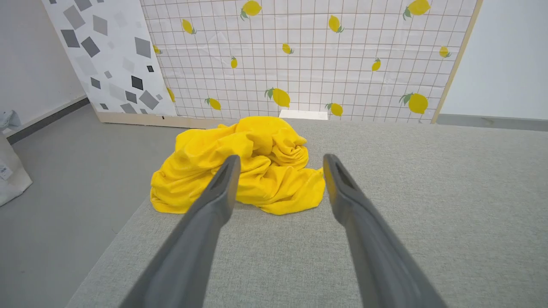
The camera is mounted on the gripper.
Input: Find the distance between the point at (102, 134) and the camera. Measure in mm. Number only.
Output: 1175
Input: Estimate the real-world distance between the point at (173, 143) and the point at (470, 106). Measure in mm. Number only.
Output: 1523
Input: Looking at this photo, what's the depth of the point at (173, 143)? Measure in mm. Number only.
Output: 1051
